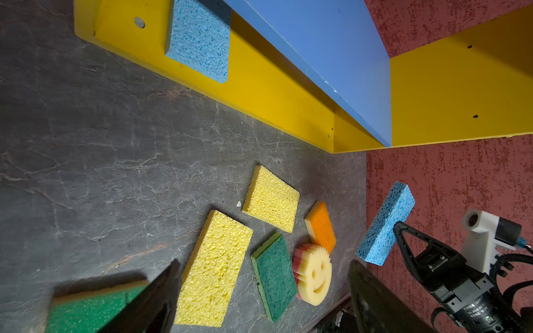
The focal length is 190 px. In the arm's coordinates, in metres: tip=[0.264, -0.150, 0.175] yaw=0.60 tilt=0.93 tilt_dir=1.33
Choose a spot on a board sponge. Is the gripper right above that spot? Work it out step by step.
Board sponge: at (210, 275)
Spot straight below the gripper: (157, 225)
Offset right in the image: about 0.058 m
Offset up in the image: about -0.064 m
Image right, in the arm's axes = (cos(yaw), sin(yaw)) = (cos(0.60), sin(0.60)) = (0.825, 0.565)
Image up, in the arm's axes = (-sin(yaw), cos(yaw)) = (-0.565, 0.825)
Move = offset right * image right + offset up * image up = 0.058 * (0.825, 0.565) + (-0.064) * (-0.565, 0.825) = (0.084, -0.020) m
Goal = tip + move = (0.264, -0.150) + (0.084, -0.020) = (0.348, -0.170) m
Distance to move = sqrt(0.084^2 + (-0.020)^2) = 0.086 m
Lined up (within 0.02 m)? 0.086 >= 0.02, so no
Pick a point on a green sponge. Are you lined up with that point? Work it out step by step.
Green sponge: at (271, 259)
Spot straight below the gripper: (157, 225)
Offset right in the image: about 0.169 m
Offset up in the image: about -0.074 m
Image right, in the arm's axes = (cos(yaw), sin(yaw)) = (cos(0.60), sin(0.60)) = (0.825, 0.565)
Image up, in the arm's axes = (-sin(yaw), cos(yaw)) = (-0.565, 0.825)
Move = offset right * image right + offset up * image up = 0.169 * (0.825, 0.565) + (-0.074) * (-0.565, 0.825) = (0.181, 0.034) m
Goal = tip + move = (0.264, -0.150) + (0.181, 0.034) = (0.445, -0.116) m
Distance to move = sqrt(0.181^2 + 0.034^2) = 0.184 m
Lined up (within 0.02 m)? 0.184 >= 0.02, so no
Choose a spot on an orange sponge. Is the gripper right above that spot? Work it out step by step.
Orange sponge: at (317, 220)
Spot straight below the gripper: (157, 225)
Offset right in the image: about 0.321 m
Offset up in the image: about -0.033 m (measured in the arm's xy plane; from this camera angle, the point appears above the landing spot)
Image right, in the arm's axes = (cos(yaw), sin(yaw)) = (cos(0.60), sin(0.60)) = (0.825, 0.565)
Image up, in the arm's axes = (-sin(yaw), cos(yaw)) = (-0.565, 0.825)
Move = offset right * image right + offset up * image up = 0.321 * (0.825, 0.565) + (-0.033) * (-0.565, 0.825) = (0.283, 0.154) m
Goal = tip + move = (0.264, -0.150) + (0.283, 0.154) = (0.547, 0.004) m
Distance to move = sqrt(0.283^2 + 0.154^2) = 0.322 m
Lined up (within 0.02 m)? 0.322 >= 0.02, so no
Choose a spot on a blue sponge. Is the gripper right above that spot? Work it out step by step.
Blue sponge: at (397, 207)
Spot straight below the gripper: (157, 225)
Offset right in the image: about 0.270 m
Offset up in the image: about 0.009 m
Image right, in the arm's axes = (cos(yaw), sin(yaw)) = (cos(0.60), sin(0.60)) = (0.825, 0.565)
Image up, in the arm's axes = (-sin(yaw), cos(yaw)) = (-0.565, 0.825)
Move = offset right * image right + offset up * image up = 0.270 * (0.825, 0.565) + 0.009 * (-0.565, 0.825) = (0.218, 0.160) m
Goal = tip + move = (0.264, -0.150) + (0.218, 0.160) = (0.482, 0.010) m
Distance to move = sqrt(0.218^2 + 0.160^2) = 0.270 m
Lined up (within 0.02 m)? 0.270 >= 0.02, so no
